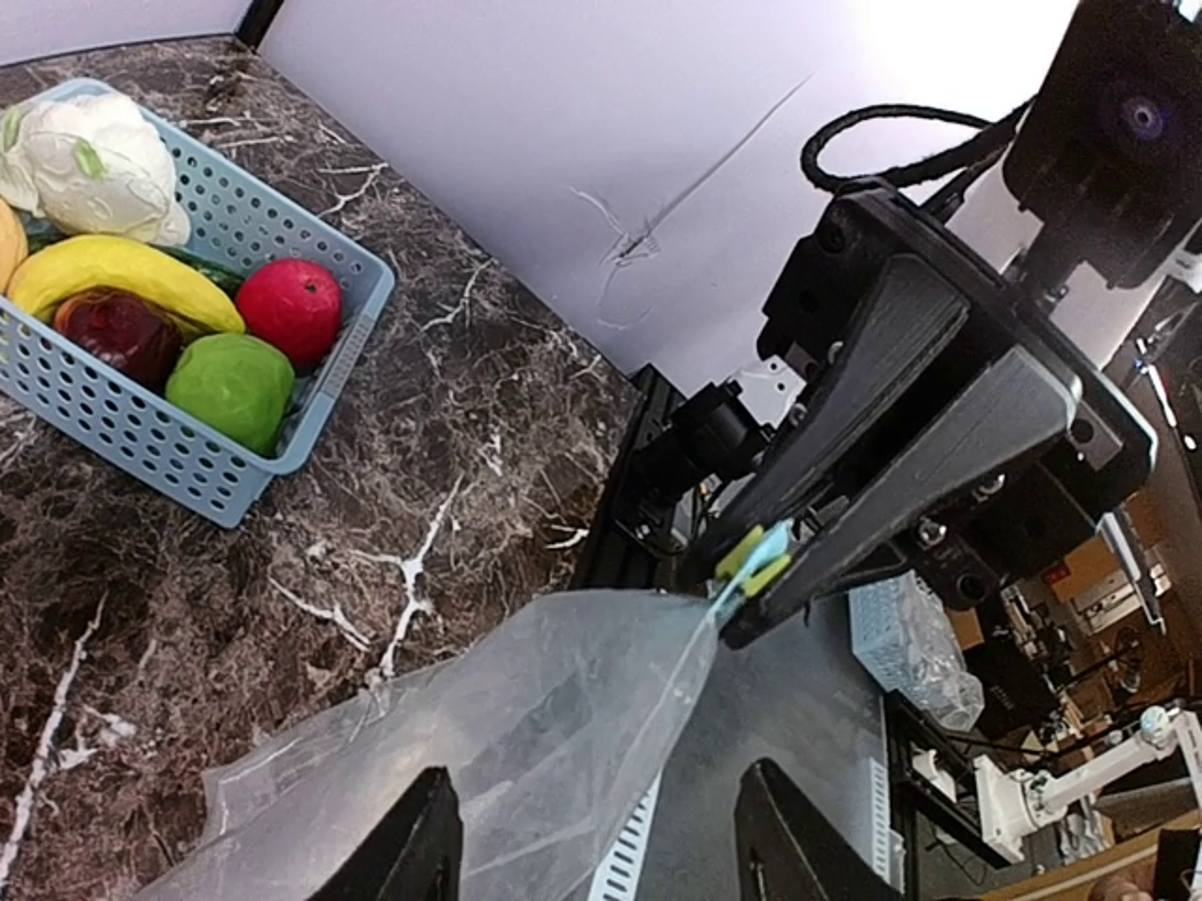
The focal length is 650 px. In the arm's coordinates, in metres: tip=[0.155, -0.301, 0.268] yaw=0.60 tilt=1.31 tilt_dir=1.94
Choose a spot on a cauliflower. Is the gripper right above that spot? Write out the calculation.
Cauliflower: pixel (85, 164)
Where the gripper would land: (251, 869)
Gap right in the picture: about -0.226 m
Gap up in the picture: about 0.242 m
Picture right, in the arm's axes = (cos(yaw), sin(yaw)) = (cos(0.60), sin(0.60)) = (0.825, 0.565)
Picture up, in the arm's axes = (-sin(yaw), cos(yaw)) = (-0.565, 0.825)
Move = gap right * picture right + gap up * picture up = -0.226 * (0.825, 0.565) + 0.242 * (-0.565, 0.825) = (-0.323, 0.072) m
Target = tip + move = (0.155, -0.301) + (-0.323, 0.072) = (-0.168, -0.229) m
Length of the move = sqrt((-0.323)^2 + 0.072^2) = 0.331 m
Lined up (within 0.02 m)? 0.331 >= 0.02, so no
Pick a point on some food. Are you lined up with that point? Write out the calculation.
Food: pixel (231, 380)
Where the gripper would land: (251, 869)
Gap right in the picture: about -0.093 m
Gap up in the picture: about 0.213 m
Picture right, in the arm's axes = (cos(yaw), sin(yaw)) = (cos(0.60), sin(0.60)) = (0.825, 0.565)
Picture up, in the arm's axes = (-sin(yaw), cos(yaw)) = (-0.565, 0.825)
Move = gap right * picture right + gap up * picture up = -0.093 * (0.825, 0.565) + 0.213 * (-0.565, 0.825) = (-0.197, 0.123) m
Target = tip + move = (0.155, -0.301) + (-0.197, 0.123) = (-0.042, -0.178) m
Length of the move = sqrt((-0.197)^2 + 0.123^2) = 0.232 m
Lined up (within 0.02 m)? 0.232 >= 0.02, so no
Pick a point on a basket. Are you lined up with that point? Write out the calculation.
Basket: pixel (248, 226)
Where the gripper would land: (251, 869)
Gap right in the picture: about -0.150 m
Gap up in the picture: about 0.370 m
Picture right, in the arm's axes = (cos(yaw), sin(yaw)) = (cos(0.60), sin(0.60)) = (0.825, 0.565)
Picture up, in the arm's axes = (-sin(yaw), cos(yaw)) = (-0.565, 0.825)
Move = gap right * picture right + gap up * picture up = -0.150 * (0.825, 0.565) + 0.370 * (-0.565, 0.825) = (-0.333, 0.220) m
Target = tip + move = (0.155, -0.301) + (-0.333, 0.220) = (-0.178, -0.081) m
Length of the move = sqrt((-0.333)^2 + 0.220^2) = 0.399 m
Lined up (within 0.02 m)? 0.399 >= 0.02, so no
